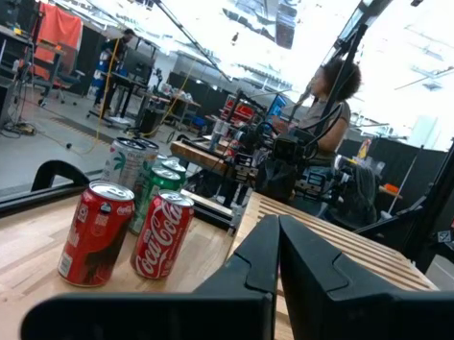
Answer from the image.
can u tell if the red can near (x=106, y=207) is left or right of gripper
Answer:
left
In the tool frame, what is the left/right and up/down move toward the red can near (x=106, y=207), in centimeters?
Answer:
left by 18.9, down by 11.1
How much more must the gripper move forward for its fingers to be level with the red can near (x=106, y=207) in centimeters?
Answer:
24.5
